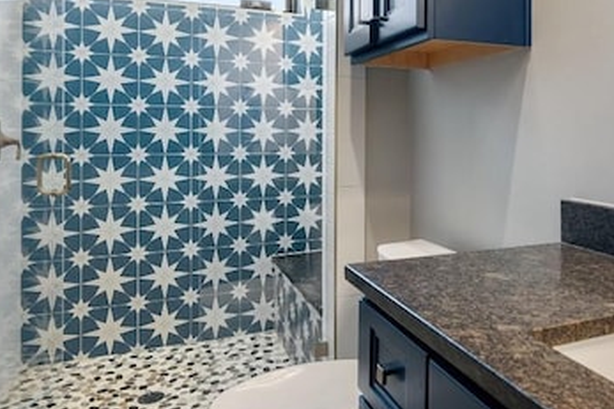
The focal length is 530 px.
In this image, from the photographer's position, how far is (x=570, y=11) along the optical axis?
114 cm

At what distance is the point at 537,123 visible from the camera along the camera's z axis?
128 cm

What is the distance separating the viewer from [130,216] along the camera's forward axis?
9.24 feet

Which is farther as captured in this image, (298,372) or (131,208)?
(131,208)

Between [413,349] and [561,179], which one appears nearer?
[413,349]

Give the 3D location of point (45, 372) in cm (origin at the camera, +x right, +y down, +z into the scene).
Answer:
(-114, 73, 269)

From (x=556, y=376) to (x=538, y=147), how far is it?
872 millimetres

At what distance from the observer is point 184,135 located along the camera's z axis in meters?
2.83

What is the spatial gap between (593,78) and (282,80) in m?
1.95

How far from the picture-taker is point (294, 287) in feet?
8.42

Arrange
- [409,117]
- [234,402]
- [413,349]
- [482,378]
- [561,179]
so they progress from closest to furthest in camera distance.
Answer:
[482,378] → [413,349] → [561,179] → [234,402] → [409,117]

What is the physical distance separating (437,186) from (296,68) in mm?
1311

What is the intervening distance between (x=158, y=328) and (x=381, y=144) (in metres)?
1.59

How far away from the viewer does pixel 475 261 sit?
3.39ft

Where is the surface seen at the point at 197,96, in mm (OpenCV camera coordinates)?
(-550, -568, 2811)

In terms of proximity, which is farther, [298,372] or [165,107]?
[165,107]

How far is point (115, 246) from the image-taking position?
2815 mm

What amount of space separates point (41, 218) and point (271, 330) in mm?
1244

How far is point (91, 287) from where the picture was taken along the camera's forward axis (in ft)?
9.19

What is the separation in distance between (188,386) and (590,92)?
2.08 meters

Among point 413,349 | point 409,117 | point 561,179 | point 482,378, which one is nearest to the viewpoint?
point 482,378

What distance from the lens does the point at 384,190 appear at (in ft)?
6.61

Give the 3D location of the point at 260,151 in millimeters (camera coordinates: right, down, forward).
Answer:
(-232, -295, 2906)
